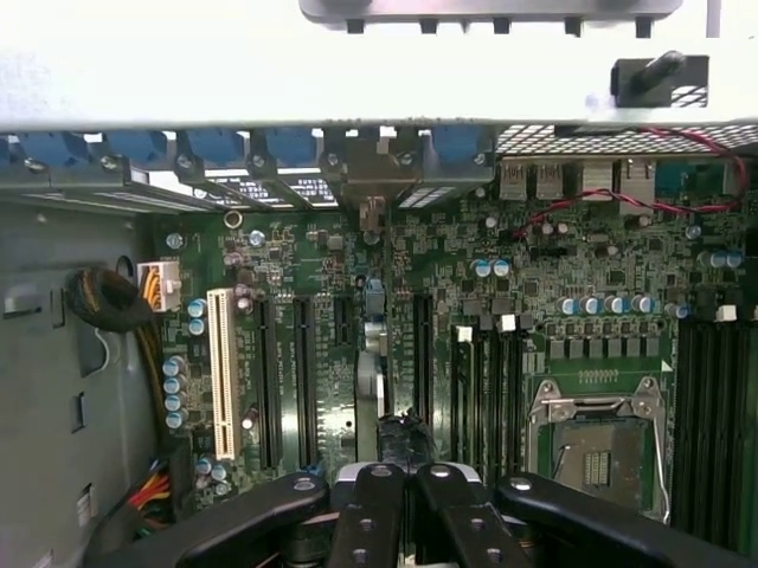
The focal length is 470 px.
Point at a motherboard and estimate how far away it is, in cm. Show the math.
Pixel: (506, 324)
Endpoints: (162, 330), (676, 347)
Size in pixels = sqrt((676 - 162)**2 + (347 - 330)**2) = 514 px
Actual size ~ 27.4 cm
Distance from the camera = focal length * actual size / size in pixels = 470 * 27.4 / 514 = 25.1 cm
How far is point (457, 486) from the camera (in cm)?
10.2
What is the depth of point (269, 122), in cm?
9.0
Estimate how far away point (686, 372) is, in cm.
25.1
